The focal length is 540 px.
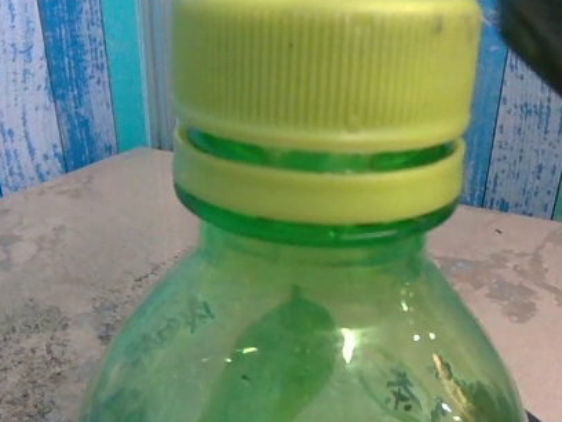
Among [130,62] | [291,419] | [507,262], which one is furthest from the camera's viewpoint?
[130,62]

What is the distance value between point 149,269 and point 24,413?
17.2cm

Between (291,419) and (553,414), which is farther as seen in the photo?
(553,414)

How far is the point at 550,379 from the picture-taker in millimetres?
329

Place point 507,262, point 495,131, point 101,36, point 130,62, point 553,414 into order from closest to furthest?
1. point 553,414
2. point 507,262
3. point 495,131
4. point 101,36
5. point 130,62

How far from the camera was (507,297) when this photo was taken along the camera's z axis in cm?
42.3

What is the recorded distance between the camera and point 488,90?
0.613 meters

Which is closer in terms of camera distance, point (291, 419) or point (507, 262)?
point (291, 419)

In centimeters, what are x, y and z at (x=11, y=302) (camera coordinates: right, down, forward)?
(-20.1, 6.9, 40.6)

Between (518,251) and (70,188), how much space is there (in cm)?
49.2

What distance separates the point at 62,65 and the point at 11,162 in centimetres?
13.5

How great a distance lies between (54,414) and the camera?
300 millimetres

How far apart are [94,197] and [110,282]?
0.652 ft

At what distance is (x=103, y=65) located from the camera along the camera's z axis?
730 millimetres

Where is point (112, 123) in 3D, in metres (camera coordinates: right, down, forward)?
(-0.234, -0.121, 0.760)

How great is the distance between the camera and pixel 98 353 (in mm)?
350

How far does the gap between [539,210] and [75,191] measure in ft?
1.790

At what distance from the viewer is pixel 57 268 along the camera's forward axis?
45.7 cm

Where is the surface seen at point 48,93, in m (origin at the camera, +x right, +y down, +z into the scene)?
(-0.279, -0.141, 0.659)

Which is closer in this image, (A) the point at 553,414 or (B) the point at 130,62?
(A) the point at 553,414

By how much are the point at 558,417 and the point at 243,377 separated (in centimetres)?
31.2

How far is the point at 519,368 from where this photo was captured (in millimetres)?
339

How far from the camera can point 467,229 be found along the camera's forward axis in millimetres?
544
